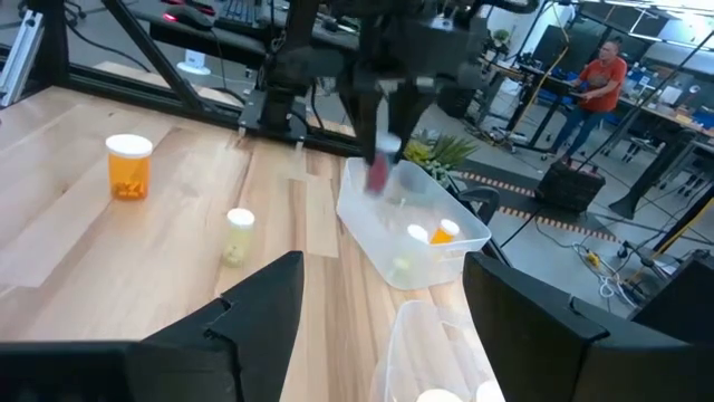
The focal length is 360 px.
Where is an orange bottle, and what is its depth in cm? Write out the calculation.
Position in the image: (127, 165)
Edge pixels: (129, 134), (129, 199)
Size in pixels = 199 - 134 = 65 px
True size: about 7.4 cm
Distance from the camera = focal length * true size / size in pixels = 360 * 7.4 / 65 = 41.0 cm
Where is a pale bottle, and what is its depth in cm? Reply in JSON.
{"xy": [238, 233], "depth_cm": 36.4}
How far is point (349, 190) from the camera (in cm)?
50.8
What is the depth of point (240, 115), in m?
0.671
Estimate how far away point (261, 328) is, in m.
0.070
